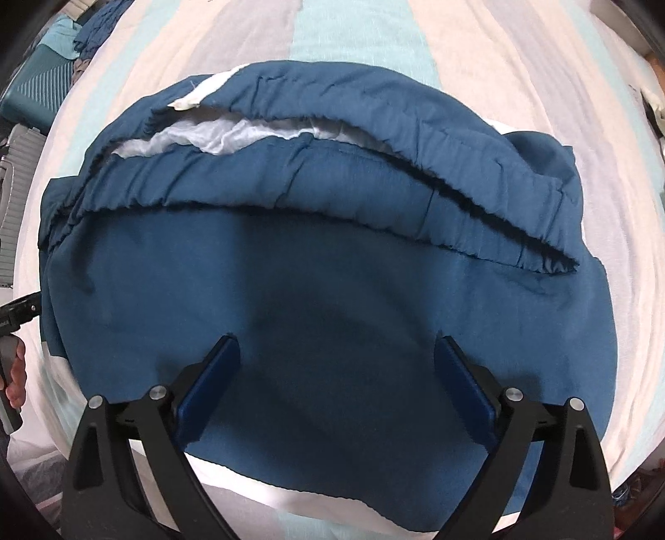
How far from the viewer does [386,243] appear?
0.413 feet

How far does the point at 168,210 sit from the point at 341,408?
0.514 feet

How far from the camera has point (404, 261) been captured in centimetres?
12.5

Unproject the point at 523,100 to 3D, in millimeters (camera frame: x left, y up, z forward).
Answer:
(-208, 191, 174)

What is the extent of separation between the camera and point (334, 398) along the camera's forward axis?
11.4cm

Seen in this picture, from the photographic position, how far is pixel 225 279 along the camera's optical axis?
0.416 ft

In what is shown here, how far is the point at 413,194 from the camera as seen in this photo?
4.40 inches

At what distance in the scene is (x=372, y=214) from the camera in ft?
0.382

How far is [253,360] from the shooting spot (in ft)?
0.391

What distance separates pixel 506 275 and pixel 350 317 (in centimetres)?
9.2

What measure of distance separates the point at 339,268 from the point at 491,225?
0.271ft

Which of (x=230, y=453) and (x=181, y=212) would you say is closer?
(x=230, y=453)

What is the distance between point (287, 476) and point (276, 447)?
0.065ft

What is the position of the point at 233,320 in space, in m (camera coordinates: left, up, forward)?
(0.054, -0.025, 0.124)

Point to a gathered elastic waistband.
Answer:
(290,178)

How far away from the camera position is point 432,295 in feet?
0.405

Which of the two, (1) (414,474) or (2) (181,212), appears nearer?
(1) (414,474)

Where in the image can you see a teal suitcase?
[33,83]
